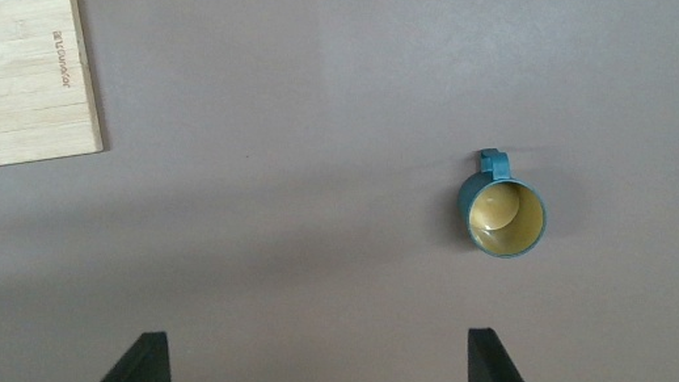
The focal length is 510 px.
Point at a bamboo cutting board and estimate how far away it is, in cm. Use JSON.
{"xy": [15, 83], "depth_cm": 62.5}
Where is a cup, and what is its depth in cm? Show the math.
Pixel: (501, 208)
Edge pixels: (472, 175), (530, 249)
Span in pixels = sqrt((530 - 472)^2 + (249 - 175)^2) = 94 px
True span: about 10.6 cm
Distance from the camera = focal length * true span / span in pixels = 510 * 10.6 / 94 = 57.5 cm
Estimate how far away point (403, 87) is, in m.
0.607
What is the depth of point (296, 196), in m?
0.633
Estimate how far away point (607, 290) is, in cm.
61.5
